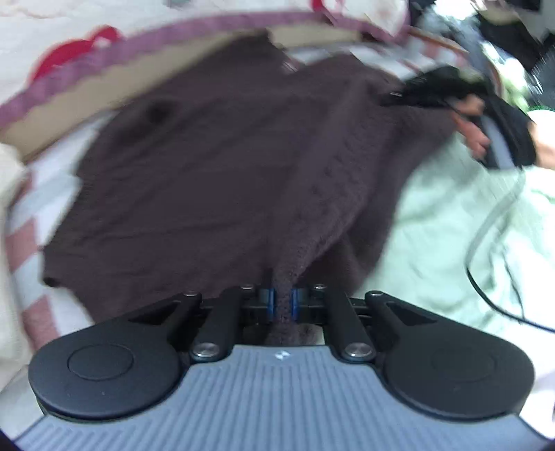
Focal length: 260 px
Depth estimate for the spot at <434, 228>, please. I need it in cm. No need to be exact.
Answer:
28 centimeters
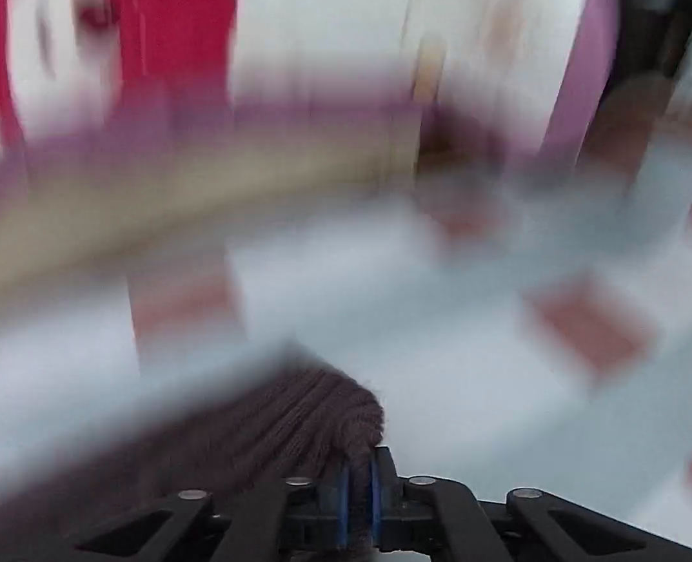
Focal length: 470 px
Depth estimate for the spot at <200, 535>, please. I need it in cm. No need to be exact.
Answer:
7 centimeters
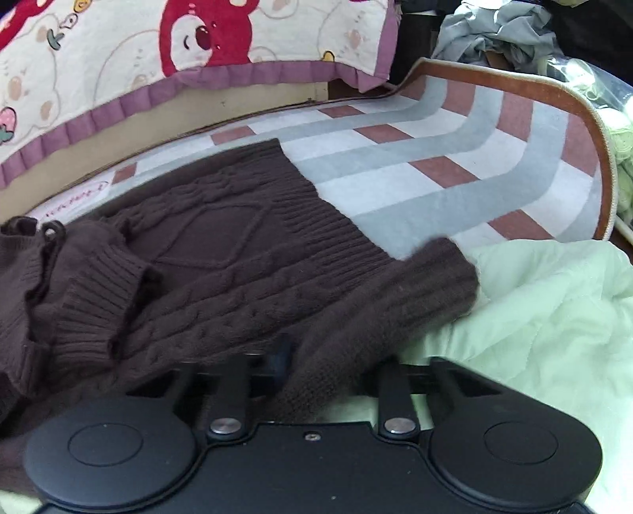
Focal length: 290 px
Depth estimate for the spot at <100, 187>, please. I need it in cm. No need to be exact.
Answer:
39 centimeters
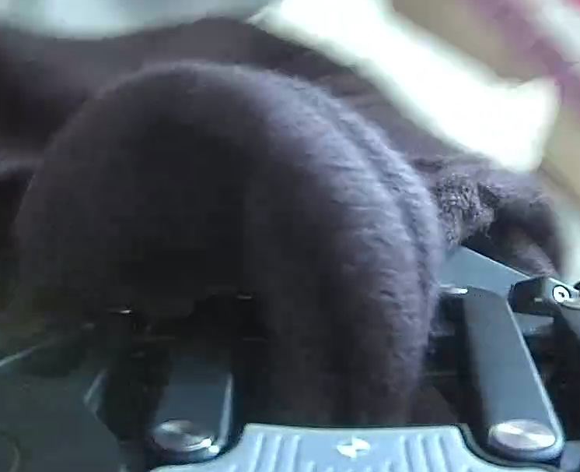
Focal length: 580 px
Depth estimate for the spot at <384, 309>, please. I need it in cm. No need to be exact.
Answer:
9 centimeters
